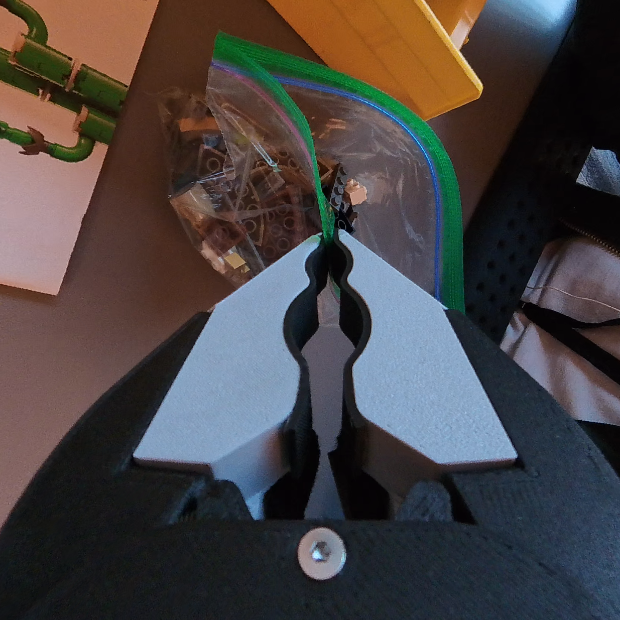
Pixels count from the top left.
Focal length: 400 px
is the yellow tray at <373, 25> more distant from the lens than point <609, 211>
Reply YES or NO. NO
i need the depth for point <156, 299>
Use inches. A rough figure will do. 9 inches
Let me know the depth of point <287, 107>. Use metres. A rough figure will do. 0.14 metres
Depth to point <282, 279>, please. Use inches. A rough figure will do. 4 inches
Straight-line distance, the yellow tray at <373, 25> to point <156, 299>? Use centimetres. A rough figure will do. 18 centimetres
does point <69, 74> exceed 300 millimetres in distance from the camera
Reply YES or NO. NO
